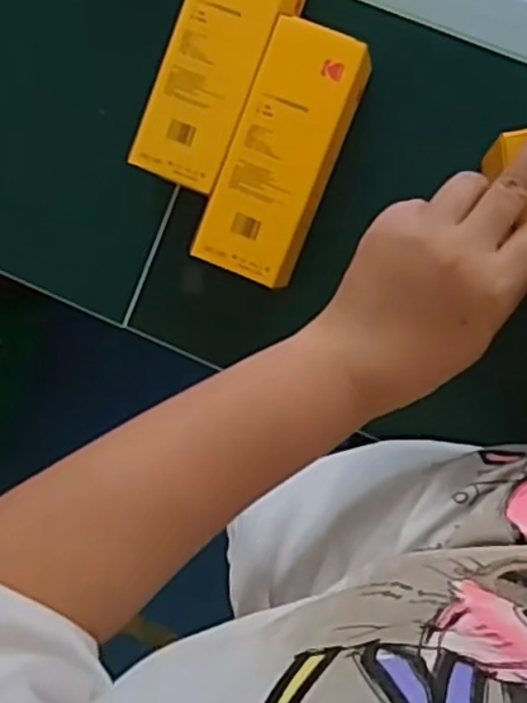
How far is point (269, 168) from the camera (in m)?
0.516
